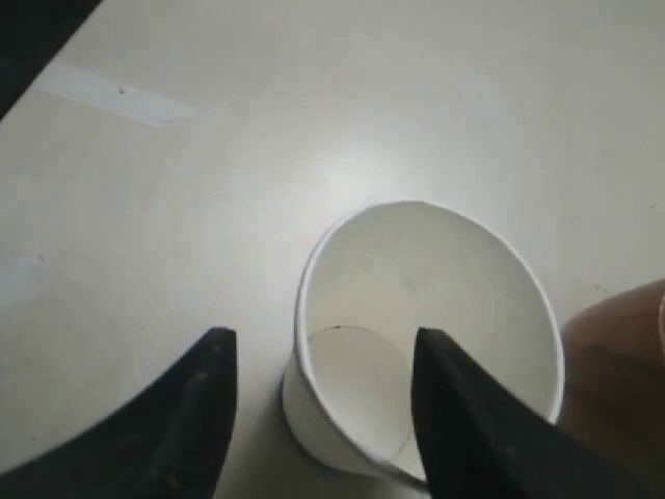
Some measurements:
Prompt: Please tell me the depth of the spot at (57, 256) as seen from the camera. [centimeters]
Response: The distance between the lens and the spot at (57, 256) is 20.7 cm.

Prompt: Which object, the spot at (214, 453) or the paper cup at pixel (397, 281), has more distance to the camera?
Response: Of the spot at (214, 453) and the paper cup at pixel (397, 281), the more distant from the viewpoint is the paper cup at pixel (397, 281).

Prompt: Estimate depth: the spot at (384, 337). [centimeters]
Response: From where the picture was taken, the spot at (384, 337) is about 21.6 cm away.

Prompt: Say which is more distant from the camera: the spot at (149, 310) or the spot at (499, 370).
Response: As for the spot at (149, 310) and the spot at (499, 370), the farther away is the spot at (149, 310).

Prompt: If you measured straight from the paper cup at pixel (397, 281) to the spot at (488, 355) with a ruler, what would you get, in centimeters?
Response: Straight-line distance, the paper cup at pixel (397, 281) to the spot at (488, 355): 4.0 cm.

